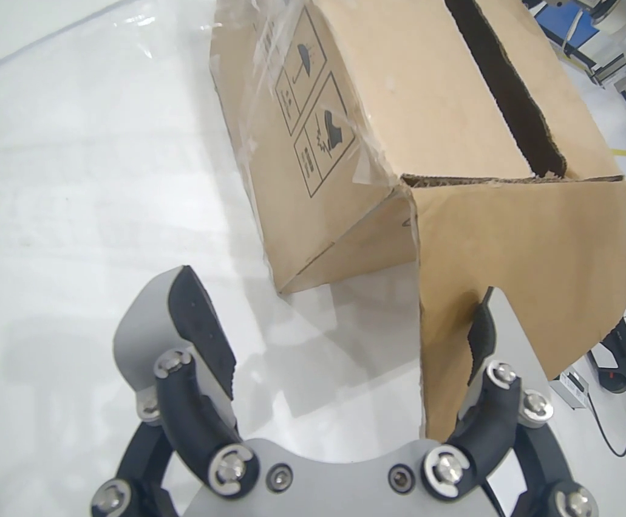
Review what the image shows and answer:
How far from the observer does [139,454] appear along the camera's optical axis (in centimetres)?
7.6

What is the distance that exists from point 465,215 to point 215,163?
0.216 meters

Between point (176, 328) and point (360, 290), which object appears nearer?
point (176, 328)

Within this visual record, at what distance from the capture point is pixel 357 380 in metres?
0.242

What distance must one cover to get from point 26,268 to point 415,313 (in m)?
0.306

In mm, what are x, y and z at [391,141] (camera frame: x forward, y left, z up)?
(110, -30, 45)

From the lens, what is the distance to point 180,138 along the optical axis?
0.829ft

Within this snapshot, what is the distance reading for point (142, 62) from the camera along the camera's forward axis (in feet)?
0.866

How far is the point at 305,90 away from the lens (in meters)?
0.149

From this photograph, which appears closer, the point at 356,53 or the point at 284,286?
the point at 356,53

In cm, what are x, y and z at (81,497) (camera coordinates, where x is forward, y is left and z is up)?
(15.5, 13.1, -13.3)

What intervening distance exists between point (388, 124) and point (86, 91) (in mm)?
252

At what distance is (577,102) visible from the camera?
0.238 m

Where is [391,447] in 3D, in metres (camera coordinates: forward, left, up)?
(0.234, -0.068, -0.164)

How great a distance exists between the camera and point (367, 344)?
25.7 centimetres

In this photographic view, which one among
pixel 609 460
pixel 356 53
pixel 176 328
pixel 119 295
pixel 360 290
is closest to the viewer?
pixel 176 328

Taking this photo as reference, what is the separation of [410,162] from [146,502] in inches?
5.08

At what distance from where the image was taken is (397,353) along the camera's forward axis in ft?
0.875

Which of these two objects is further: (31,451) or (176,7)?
(176,7)

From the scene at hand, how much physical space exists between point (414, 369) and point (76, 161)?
0.324m

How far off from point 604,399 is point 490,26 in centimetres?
212.4

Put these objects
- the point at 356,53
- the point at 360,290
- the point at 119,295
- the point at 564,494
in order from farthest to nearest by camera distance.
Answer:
the point at 360,290 → the point at 119,295 → the point at 356,53 → the point at 564,494

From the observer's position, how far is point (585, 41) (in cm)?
300.7
